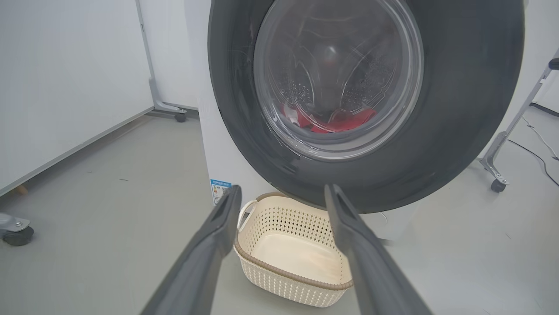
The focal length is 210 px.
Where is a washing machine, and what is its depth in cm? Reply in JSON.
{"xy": [356, 89], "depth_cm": 41.1}
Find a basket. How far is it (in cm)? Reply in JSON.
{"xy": [294, 263], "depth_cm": 49.9}
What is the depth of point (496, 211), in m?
0.810
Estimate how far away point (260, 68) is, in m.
0.387
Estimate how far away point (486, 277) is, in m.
0.576
